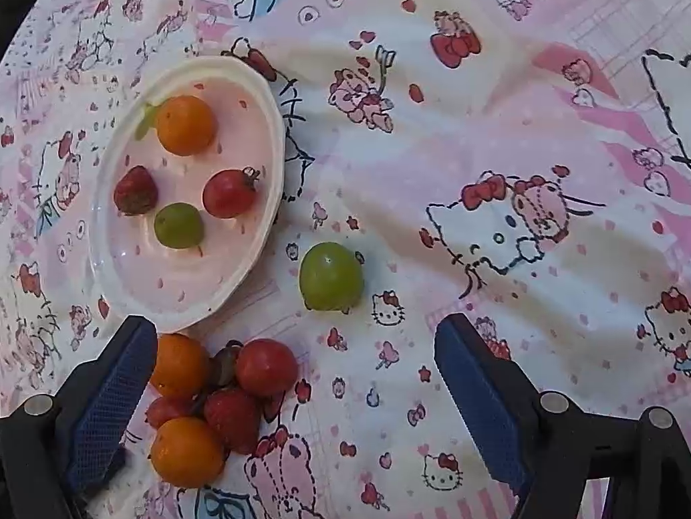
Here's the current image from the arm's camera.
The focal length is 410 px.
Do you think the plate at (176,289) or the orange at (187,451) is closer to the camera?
The orange sits closer.
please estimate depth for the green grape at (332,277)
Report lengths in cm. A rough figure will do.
That's 19 cm.
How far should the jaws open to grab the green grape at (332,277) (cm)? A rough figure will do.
Looks like 3 cm.
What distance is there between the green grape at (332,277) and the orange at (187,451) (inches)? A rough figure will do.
Around 5 in, point to point.
